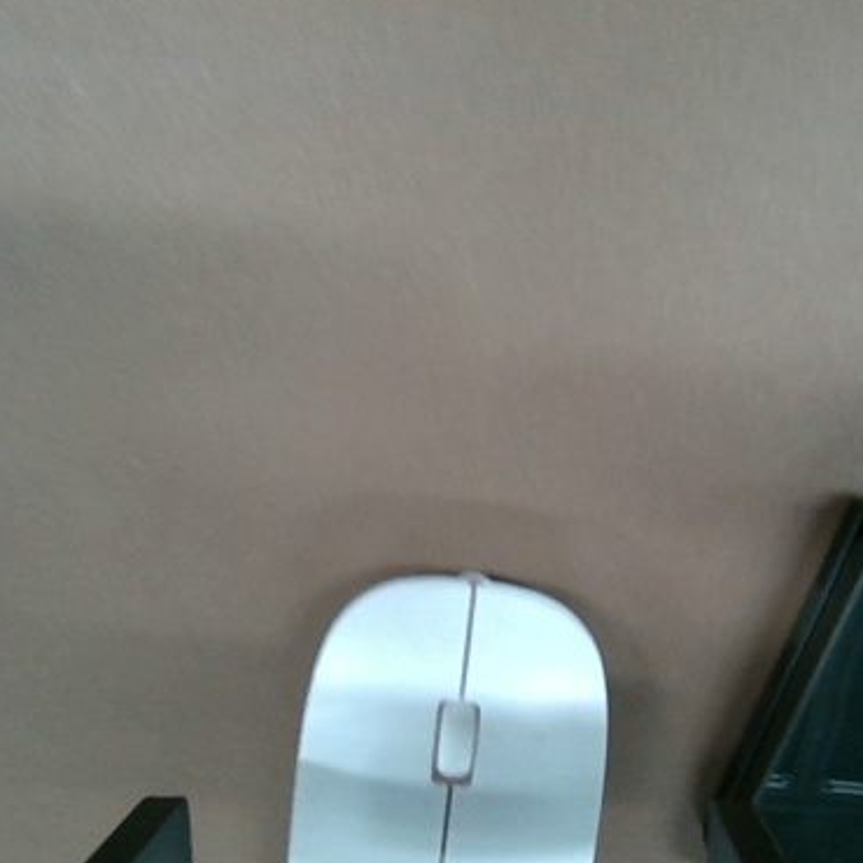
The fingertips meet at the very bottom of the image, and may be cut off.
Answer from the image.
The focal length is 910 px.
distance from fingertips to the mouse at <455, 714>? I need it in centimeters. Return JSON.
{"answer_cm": 2.8}

